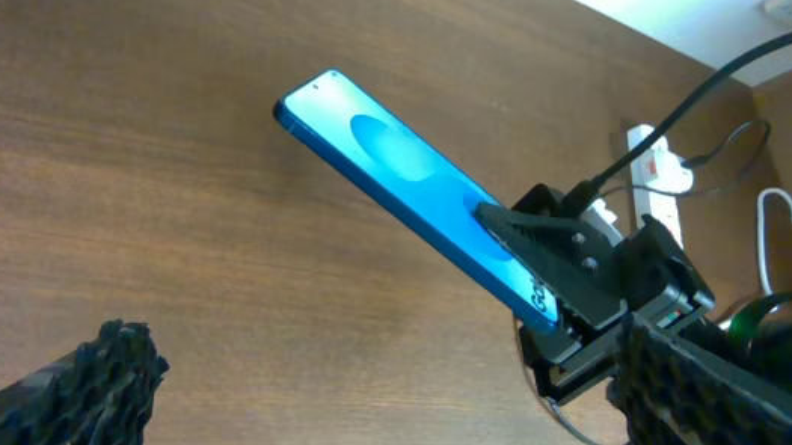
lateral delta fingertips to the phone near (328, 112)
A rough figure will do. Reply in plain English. For the fingers to line up with the phone near (328, 112), the hand should shift 3 centimetres left.
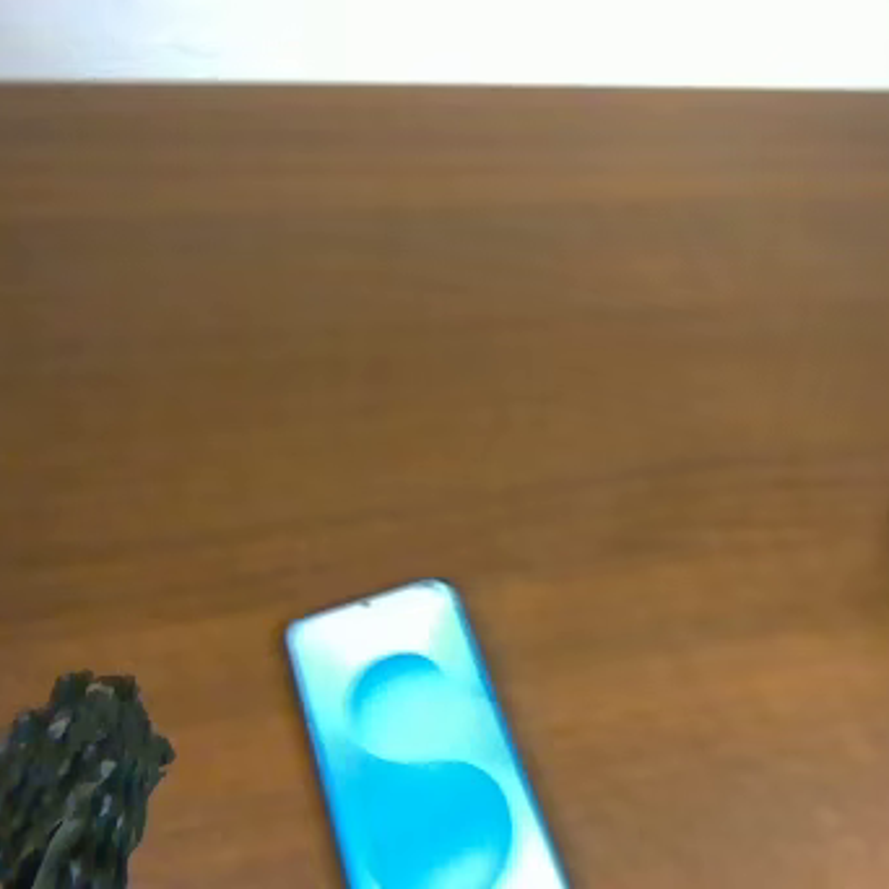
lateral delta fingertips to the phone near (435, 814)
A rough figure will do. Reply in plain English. For the fingers to line up with the phone near (435, 814), the hand should shift 5 centimetres left.
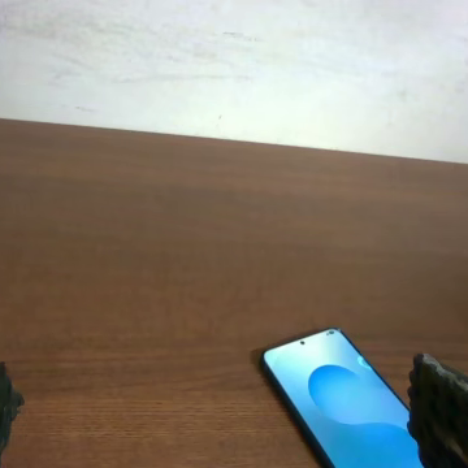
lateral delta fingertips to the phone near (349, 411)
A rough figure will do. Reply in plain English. For the fingers to line up with the phone near (349, 411), the hand should shift 9 centimetres right.
